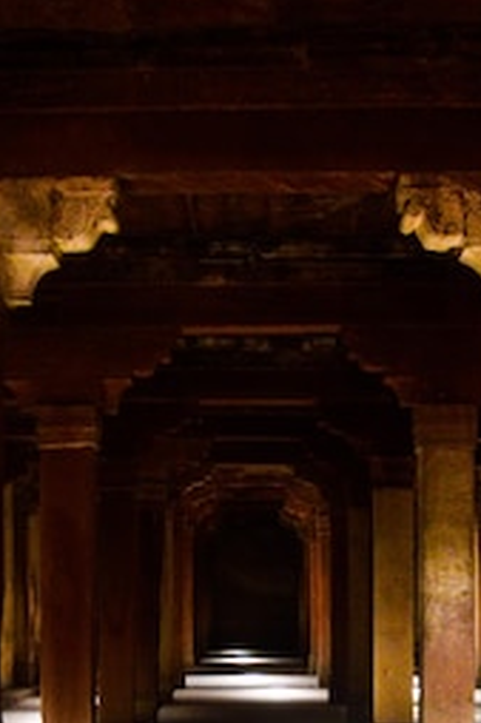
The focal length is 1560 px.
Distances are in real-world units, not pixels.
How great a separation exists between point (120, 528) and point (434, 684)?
5.08 meters

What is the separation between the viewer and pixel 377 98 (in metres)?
6.90

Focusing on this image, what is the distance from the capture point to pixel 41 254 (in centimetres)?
768

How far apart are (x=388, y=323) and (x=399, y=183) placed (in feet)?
13.3

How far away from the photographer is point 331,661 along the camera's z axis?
22801 mm

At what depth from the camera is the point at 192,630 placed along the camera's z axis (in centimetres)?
3135

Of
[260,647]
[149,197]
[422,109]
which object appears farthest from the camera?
[260,647]

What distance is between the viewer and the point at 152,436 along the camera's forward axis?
16.0 m

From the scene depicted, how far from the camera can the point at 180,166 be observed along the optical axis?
714cm

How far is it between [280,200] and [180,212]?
0.69 meters

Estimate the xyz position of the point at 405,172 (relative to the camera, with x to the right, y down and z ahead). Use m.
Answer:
(0.75, -0.85, 7.16)

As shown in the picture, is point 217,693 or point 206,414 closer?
point 206,414

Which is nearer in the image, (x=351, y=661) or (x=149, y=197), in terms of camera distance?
(x=149, y=197)

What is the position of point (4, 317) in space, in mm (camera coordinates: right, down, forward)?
(-1167, -213, 7781)

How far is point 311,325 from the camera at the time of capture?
11467mm

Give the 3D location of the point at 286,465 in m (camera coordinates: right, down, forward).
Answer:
(0.69, 1.56, 23.39)

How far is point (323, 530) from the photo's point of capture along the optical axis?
26.6m

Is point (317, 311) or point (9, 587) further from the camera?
point (9, 587)

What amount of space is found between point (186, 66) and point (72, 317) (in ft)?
15.8

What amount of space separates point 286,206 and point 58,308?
2.54m

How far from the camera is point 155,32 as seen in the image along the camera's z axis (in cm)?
673

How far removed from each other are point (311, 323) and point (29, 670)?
602 inches

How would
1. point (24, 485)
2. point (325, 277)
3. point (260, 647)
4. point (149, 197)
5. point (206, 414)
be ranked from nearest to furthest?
point (149, 197) → point (325, 277) → point (206, 414) → point (24, 485) → point (260, 647)
